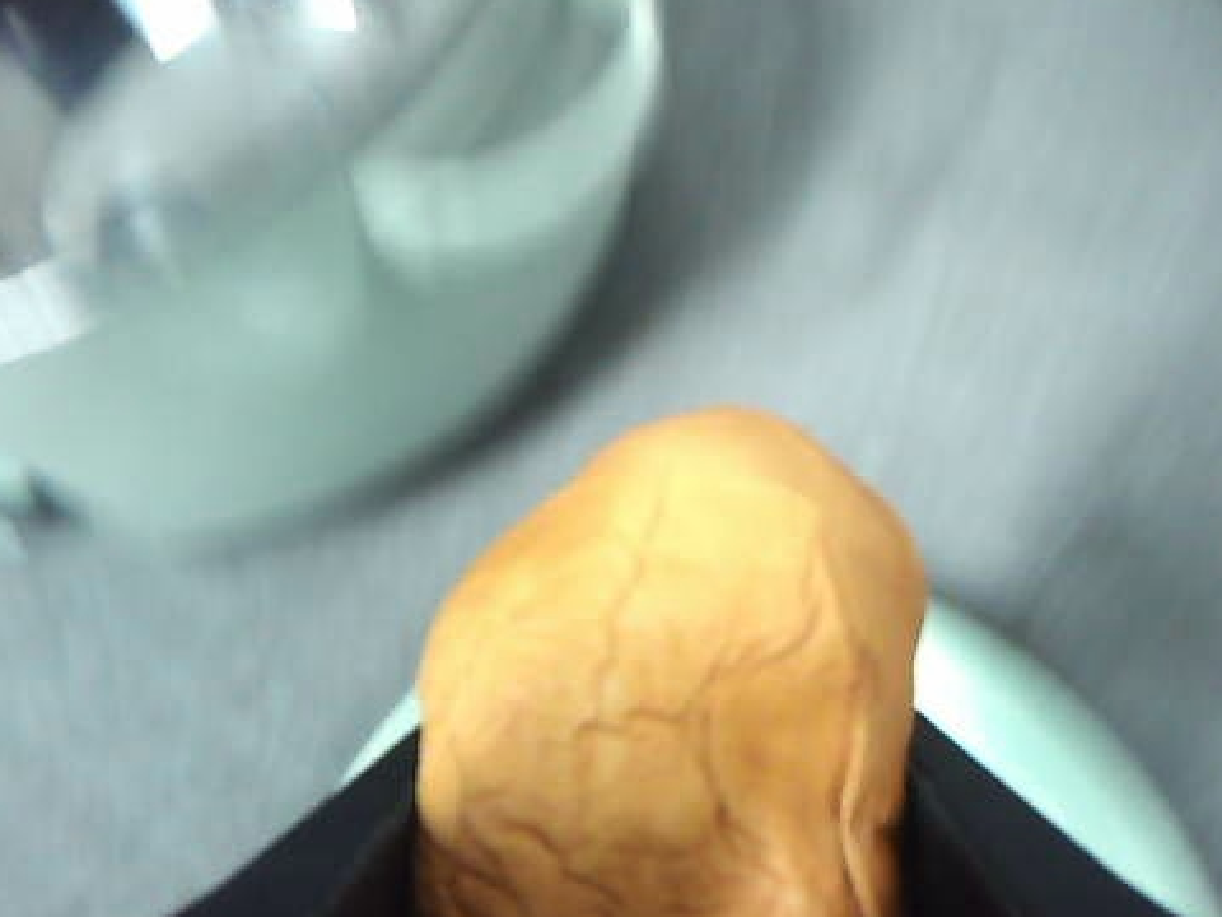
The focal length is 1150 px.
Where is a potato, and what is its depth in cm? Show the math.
Pixel: (665, 678)
Edges: (422, 746), (904, 753)
Span in the image = sqrt((904 - 422)**2 + (753 - 746)**2) = 482 px
Real span ~ 4.3 cm
Distance from the camera = focal length * real span / span in the image = 1150 * 4.3 / 482 = 10.3 cm
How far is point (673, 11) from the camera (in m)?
0.357
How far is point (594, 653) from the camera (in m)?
0.096
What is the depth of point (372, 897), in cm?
9.3
